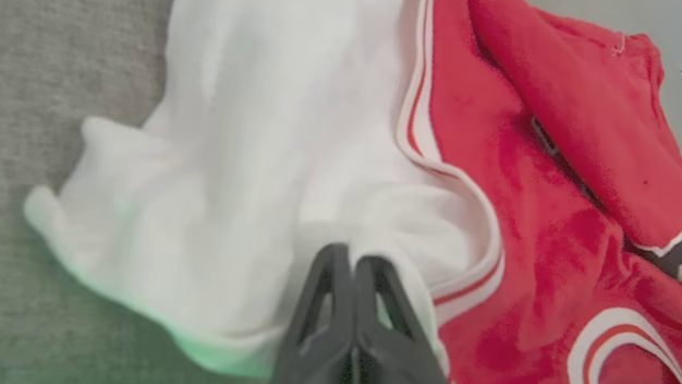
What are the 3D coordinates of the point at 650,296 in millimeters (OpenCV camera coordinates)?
(142, 48, 243)

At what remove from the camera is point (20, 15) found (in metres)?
0.12

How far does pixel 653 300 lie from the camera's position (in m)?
0.24

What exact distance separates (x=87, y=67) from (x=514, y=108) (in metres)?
0.17

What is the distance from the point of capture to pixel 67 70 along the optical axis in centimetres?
11.7

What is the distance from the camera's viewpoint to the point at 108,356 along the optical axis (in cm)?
10.7

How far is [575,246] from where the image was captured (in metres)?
0.21

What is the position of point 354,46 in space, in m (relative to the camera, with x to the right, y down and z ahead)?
(0.004, -0.043, 0.158)

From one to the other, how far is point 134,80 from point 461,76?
12.0 centimetres

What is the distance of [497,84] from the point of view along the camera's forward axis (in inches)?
8.53

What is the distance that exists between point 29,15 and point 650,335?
0.27 m

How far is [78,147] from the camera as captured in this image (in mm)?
114

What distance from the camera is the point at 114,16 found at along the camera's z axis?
0.422ft

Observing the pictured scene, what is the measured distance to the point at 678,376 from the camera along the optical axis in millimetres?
261

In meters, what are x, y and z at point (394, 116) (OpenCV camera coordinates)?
(0.016, -0.023, 0.165)
